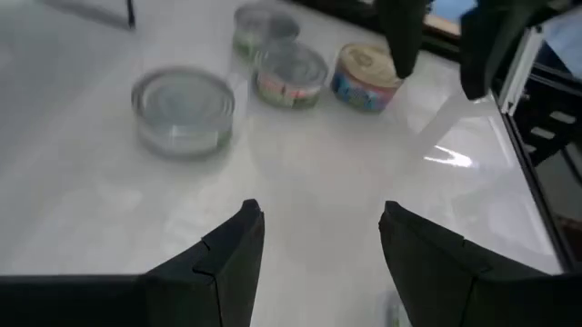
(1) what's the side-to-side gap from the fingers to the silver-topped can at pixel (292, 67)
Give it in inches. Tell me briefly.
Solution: Maybe 0.5 inches left.
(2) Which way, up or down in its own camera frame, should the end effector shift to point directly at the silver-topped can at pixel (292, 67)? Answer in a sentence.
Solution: Go up to aim at the silver-topped can at pixel (292, 67).
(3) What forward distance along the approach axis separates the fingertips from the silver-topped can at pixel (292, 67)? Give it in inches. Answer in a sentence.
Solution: The silver-topped can at pixel (292, 67) is 9.7 inches ahead.
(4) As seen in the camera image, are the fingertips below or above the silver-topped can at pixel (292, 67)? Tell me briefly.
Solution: The fingertips appear below the silver-topped can at pixel (292, 67) in the camera image.
